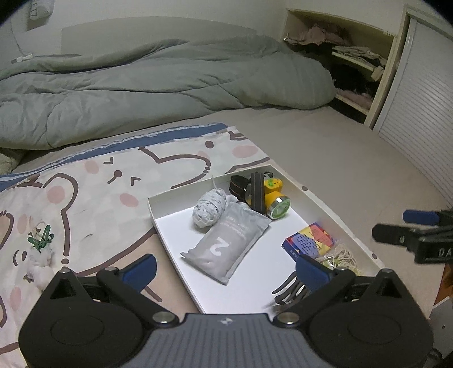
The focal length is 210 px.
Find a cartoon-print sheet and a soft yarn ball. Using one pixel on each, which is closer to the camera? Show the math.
Cartoon-print sheet: pixel (93, 181), depth ≈ 37.7 cm
Soft yarn ball: pixel (208, 209), depth ≈ 33.6 cm
Depths: 33.6 < 37.7
Closer to the camera: soft yarn ball
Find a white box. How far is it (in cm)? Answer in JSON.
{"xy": [158, 211], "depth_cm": 34.8}
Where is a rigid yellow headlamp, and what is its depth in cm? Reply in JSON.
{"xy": [273, 200], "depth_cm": 37.3}
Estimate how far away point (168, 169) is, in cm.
45.1
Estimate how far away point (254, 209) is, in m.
0.371
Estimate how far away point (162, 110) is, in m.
0.602
